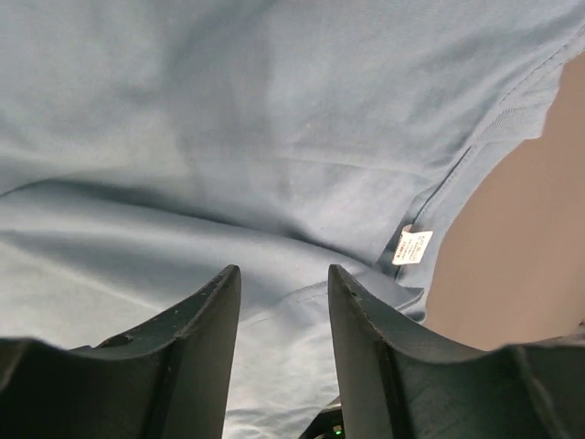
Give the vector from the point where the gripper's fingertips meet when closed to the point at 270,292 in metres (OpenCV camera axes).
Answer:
(-0.011, 0.025, 0.082)

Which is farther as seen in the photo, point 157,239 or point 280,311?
point 280,311

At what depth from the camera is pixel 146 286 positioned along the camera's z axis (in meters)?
0.21

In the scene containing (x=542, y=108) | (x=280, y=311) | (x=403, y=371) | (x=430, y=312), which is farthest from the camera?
(x=430, y=312)

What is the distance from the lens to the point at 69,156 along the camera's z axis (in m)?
0.15

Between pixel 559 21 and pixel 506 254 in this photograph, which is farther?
pixel 506 254

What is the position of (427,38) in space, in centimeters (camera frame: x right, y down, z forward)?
(5.5, -7.5, 14.5)

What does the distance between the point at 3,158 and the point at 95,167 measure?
0.04 m

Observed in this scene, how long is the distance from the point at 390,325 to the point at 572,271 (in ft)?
0.99

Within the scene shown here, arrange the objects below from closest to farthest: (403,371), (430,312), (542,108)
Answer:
(403,371) → (542,108) → (430,312)

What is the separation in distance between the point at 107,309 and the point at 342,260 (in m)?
0.14

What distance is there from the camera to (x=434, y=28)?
0.470 feet

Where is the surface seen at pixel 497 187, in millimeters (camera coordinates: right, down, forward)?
(126, -21, 219)

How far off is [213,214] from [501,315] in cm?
28.0

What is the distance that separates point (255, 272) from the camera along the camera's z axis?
217 mm

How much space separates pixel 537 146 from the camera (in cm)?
20.5

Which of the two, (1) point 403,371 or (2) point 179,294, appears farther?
(2) point 179,294

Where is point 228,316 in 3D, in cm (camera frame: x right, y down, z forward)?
(-2.1, 3.1, 11.6)

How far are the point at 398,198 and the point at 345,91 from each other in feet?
0.24

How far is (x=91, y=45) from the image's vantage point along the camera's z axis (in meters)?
0.13

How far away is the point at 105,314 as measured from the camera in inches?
8.48

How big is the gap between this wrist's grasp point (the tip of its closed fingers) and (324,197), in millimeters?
56

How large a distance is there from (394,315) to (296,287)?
14.3 cm

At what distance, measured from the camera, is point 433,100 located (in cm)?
16.3

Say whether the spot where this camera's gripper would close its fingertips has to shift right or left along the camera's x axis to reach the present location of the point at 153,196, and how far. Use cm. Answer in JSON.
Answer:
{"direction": "left", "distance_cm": 6.3}

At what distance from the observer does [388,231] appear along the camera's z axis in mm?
216

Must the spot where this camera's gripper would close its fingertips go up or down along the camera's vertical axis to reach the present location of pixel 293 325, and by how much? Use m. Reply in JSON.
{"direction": "down", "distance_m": 0.054}
